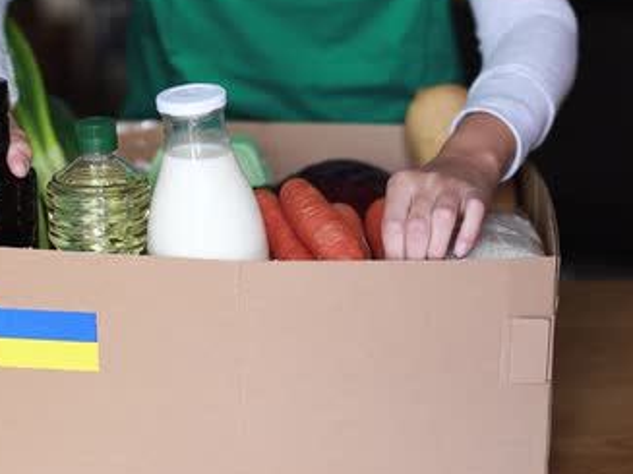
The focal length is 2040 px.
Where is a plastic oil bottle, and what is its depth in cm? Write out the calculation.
Position in the image: (99, 196)
Endpoints: (93, 117), (101, 252)
Apparent size = sqrt((101 - 93)^2 + (252 - 117)^2) = 135 px
True size ≈ 10.0 cm
Distance = focal length * true size / apparent size = 2040 * 10.0 / 135 = 151.1 cm
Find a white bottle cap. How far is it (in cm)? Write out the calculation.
Position in the image: (190, 99)
Endpoints: (155, 103), (225, 95)
Apparent size = sqrt((225 - 155)^2 + (103 - 95)^2) = 70 px
True size ≈ 4.9 cm
Distance = focal length * true size / apparent size = 2040 * 4.9 / 70 = 142.8 cm
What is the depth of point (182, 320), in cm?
142.8
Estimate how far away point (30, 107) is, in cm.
171.8
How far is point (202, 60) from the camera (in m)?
1.972
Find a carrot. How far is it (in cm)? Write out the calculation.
Position in the image: (318, 223)
Endpoints: (283, 184), (353, 260)
Apparent size = sqrt((353 - 283)^2 + (260 - 184)^2) = 103 px
True size ≈ 7.7 cm
Distance = focal length * true size / apparent size = 2040 * 7.7 / 103 = 152.5 cm
